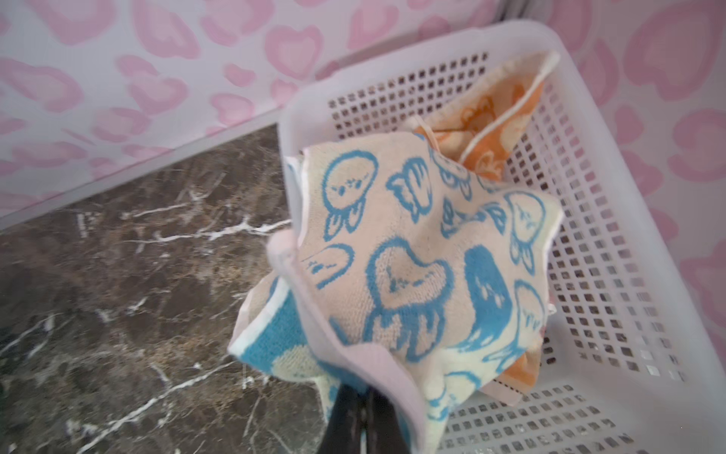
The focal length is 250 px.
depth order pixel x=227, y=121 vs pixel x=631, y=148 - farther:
pixel x=227, y=121
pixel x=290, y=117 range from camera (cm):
24.3
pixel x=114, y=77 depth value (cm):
28.2
